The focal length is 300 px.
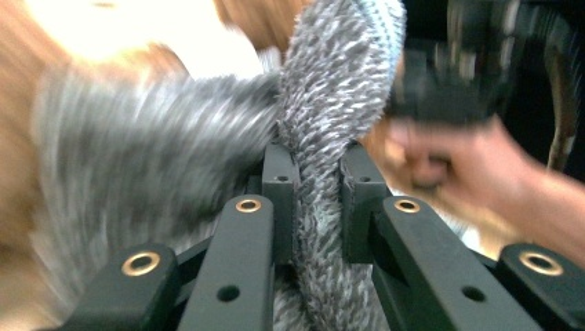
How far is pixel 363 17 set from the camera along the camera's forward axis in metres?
0.09

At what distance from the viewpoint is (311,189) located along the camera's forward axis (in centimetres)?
9.6

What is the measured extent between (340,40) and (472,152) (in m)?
0.17

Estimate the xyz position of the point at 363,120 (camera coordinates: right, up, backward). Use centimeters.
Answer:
(2.3, 1.5, -9.9)

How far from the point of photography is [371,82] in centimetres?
9.6

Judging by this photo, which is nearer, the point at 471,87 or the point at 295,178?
the point at 295,178

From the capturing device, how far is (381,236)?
7.8cm

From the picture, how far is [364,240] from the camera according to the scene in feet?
0.28

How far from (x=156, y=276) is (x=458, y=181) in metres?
0.24

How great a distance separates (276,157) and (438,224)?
51 millimetres

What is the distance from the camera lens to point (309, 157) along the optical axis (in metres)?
0.10

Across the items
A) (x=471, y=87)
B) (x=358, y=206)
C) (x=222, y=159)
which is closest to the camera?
(x=358, y=206)

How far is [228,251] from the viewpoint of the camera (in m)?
0.06

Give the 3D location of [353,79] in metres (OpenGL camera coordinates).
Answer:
(0.020, 0.028, -0.095)

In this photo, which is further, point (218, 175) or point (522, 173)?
point (522, 173)

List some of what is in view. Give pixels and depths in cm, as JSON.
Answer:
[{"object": "grey knit", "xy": [324, 138], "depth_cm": 9.7}]

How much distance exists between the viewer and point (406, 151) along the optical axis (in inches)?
9.13

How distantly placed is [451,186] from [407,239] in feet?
0.68
